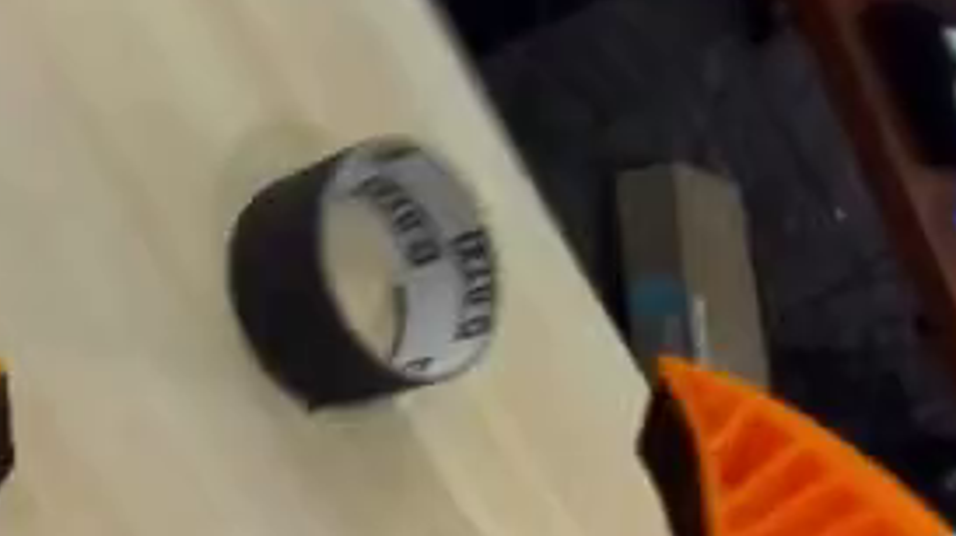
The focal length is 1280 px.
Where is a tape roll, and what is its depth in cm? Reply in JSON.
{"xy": [393, 176], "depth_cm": 43.4}
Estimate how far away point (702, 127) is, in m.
2.33
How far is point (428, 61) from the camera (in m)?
0.53
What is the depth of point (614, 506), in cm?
55.7
